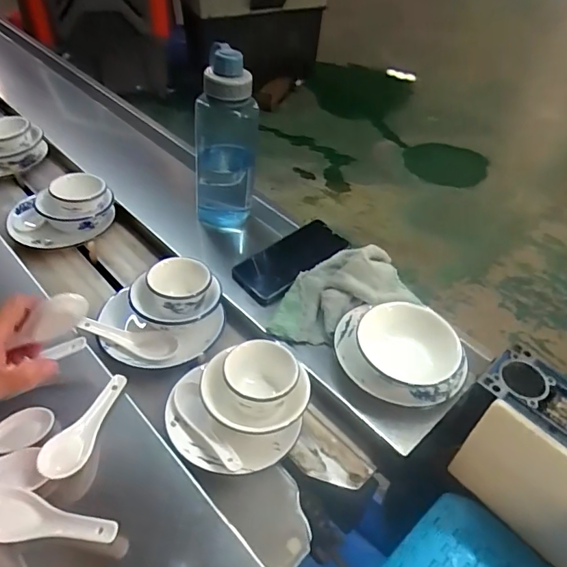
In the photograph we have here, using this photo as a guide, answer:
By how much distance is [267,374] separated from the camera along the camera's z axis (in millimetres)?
533

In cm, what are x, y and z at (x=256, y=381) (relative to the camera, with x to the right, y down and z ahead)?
(-3.0, 10.9, 53.1)

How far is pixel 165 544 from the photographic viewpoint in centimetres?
41.5

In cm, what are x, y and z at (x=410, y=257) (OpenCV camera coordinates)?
(51.5, -10.4, 193.2)

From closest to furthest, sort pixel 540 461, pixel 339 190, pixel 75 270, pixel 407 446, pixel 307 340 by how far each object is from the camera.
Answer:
pixel 540 461
pixel 407 446
pixel 307 340
pixel 75 270
pixel 339 190

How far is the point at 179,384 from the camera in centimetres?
52.8

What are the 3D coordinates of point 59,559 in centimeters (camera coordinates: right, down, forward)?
(-19.1, 23.6, 40.7)

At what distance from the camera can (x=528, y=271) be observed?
2016 millimetres

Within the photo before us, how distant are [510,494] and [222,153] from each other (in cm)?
58.4

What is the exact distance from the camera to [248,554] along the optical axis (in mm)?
409

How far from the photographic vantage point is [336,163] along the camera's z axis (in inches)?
103.27

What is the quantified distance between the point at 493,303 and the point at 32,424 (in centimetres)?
172.9

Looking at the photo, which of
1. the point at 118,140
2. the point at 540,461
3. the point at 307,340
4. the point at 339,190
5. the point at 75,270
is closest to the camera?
the point at 540,461

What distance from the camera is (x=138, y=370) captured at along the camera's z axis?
0.551 meters

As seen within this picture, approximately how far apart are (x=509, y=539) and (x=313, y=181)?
2.159m

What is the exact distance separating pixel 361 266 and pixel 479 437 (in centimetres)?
26.4

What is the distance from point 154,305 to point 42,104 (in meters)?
1.242

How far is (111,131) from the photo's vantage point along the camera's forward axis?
1.354 m

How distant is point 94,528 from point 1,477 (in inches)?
4.52

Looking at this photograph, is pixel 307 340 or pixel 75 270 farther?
pixel 75 270

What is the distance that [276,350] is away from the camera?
0.523m

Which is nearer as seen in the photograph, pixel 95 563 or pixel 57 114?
pixel 95 563
